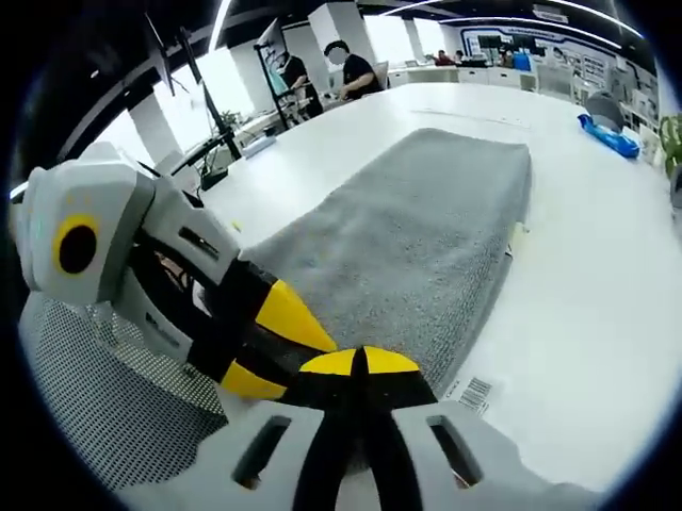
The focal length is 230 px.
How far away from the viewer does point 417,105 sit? 0.509 meters
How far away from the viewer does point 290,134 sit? 0.648 meters
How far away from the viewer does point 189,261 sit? 0.090 meters
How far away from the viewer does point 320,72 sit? 3.523 meters
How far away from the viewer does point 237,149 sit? 0.846 meters
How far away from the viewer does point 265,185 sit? 0.369 meters
